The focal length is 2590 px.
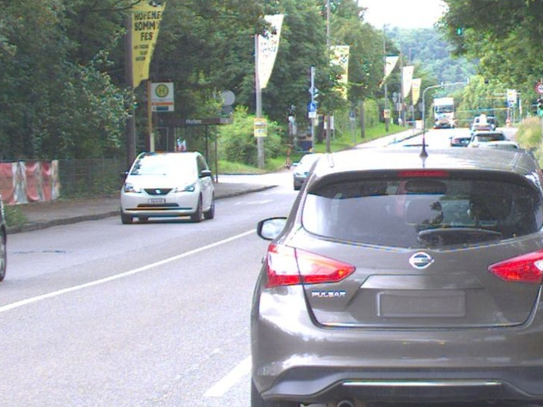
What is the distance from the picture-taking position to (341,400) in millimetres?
12404

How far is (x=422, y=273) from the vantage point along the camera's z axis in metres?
12.5

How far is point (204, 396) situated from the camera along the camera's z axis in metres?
16.0

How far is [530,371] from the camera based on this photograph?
40.6ft

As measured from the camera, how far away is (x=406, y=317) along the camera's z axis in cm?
1254

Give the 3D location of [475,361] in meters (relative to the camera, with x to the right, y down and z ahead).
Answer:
(0.98, 0.75, 12.36)

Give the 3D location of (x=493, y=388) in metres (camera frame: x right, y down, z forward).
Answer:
(1.06, 0.88, 12.41)

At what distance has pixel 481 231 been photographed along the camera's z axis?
41.7 feet

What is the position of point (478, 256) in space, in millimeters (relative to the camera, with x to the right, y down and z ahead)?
(1000, 254, 12512)

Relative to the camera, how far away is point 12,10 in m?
50.5

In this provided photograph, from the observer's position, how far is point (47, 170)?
6299 cm

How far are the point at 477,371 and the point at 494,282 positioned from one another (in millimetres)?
444

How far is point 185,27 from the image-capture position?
80.1 meters
